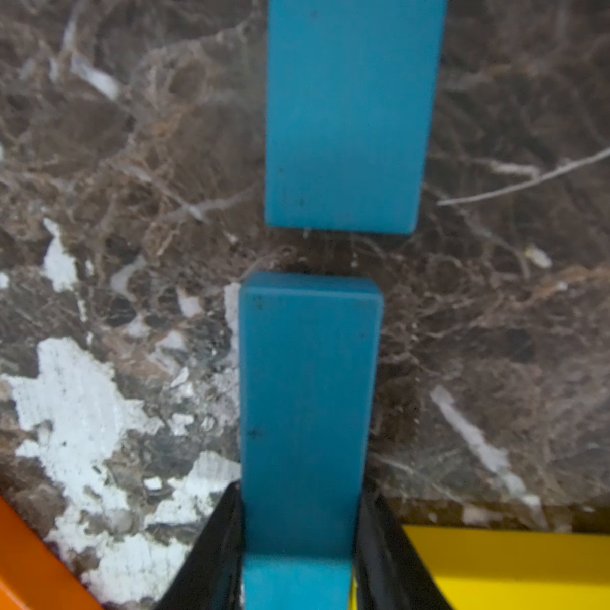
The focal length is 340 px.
Question: In the end effector's frame, what is the left/right and up/down move toward the blue block near (351, 52)? Tell me briefly.
Answer: 8 millimeters right and 98 millimeters up.

Question: Tell me the up/down offset of the yellow block near (504, 570) relative to the end effector's line of sight in the wrist image. Tell me briefly.
Answer: About 10 millimeters down.

Question: How far to the side of the end effector does the yellow block near (504, 570) lie? Tell me briefly.
Answer: Maybe 53 millimeters right.

Question: Distance of the blue block near (351, 52) from the lens? Tell me briefly.
Answer: 57 millimeters from the camera.

